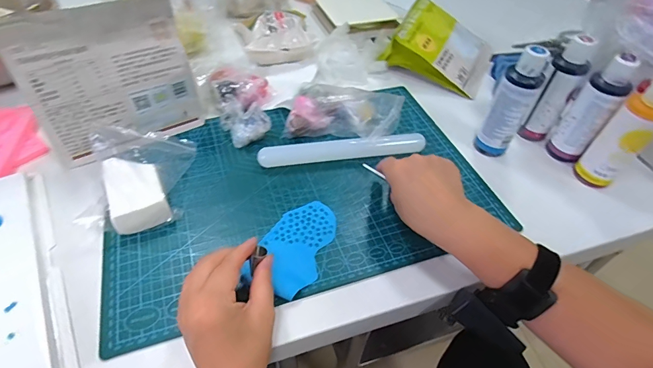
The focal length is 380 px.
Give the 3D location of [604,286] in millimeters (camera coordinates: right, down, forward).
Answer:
(240, 89, 326)

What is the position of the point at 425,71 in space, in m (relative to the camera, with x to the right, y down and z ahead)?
(0.166, -0.187, 0.631)

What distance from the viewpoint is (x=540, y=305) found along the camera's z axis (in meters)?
0.33

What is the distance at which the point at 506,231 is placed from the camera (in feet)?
1.16

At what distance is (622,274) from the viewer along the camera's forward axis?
1.32 meters

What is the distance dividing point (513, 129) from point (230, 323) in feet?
1.35

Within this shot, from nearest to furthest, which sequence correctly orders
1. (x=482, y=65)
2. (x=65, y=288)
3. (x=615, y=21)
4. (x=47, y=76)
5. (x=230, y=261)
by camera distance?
(x=230, y=261), (x=65, y=288), (x=47, y=76), (x=615, y=21), (x=482, y=65)

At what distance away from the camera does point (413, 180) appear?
14.64 inches

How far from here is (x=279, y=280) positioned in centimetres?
36.7

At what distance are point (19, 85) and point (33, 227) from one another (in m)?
0.15

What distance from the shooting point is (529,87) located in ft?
1.45

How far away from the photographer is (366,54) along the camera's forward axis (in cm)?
63.7

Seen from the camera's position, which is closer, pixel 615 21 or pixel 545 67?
pixel 545 67

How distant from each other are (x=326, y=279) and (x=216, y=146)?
0.789 feet

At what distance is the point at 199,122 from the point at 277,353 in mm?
330

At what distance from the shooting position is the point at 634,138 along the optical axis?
43.2cm

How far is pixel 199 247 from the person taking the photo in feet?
1.30

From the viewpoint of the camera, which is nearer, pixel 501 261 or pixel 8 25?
pixel 501 261

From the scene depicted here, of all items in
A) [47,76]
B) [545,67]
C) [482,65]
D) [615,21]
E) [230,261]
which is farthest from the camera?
[482,65]

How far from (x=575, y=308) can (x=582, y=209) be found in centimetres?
20.6

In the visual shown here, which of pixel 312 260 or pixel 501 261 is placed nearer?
pixel 501 261

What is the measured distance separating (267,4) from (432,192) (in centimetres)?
57.7

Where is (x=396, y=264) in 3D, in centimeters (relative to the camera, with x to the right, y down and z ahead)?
(7.3, 8.5, 39.7)
